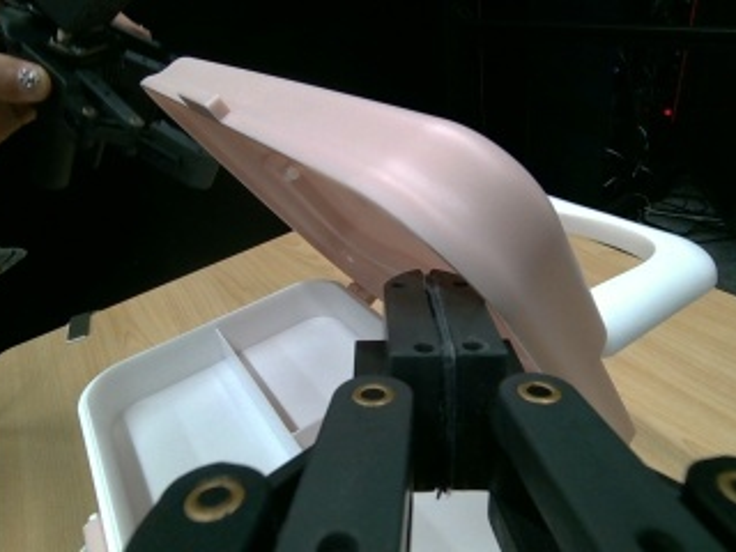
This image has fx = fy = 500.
> The spot at pixel (123, 339) or the spot at pixel (187, 171): which one is farther away from the camera?
spot at pixel (123, 339)
> The spot at pixel (601, 150) or the spot at pixel (109, 362): which one is farther away from the camera?
spot at pixel (601, 150)
> The spot at pixel (461, 106) or the spot at pixel (212, 175): which one is farther away from the camera?
spot at pixel (461, 106)
> Between the spot at pixel (585, 182) and the spot at pixel (187, 171), what's the distance, in inches? Roughly is fine. Just the number.
63
> Compute the depth of the spot at pixel (585, 182) in camera coordinates. I need it in inches. Roughly is fine. Just the number.
64
> Taking depth into account, what's the distance between the spot at pixel (601, 150) and the spot at pixel (123, 339), in inches? Roughly is fine. Just the number.
59
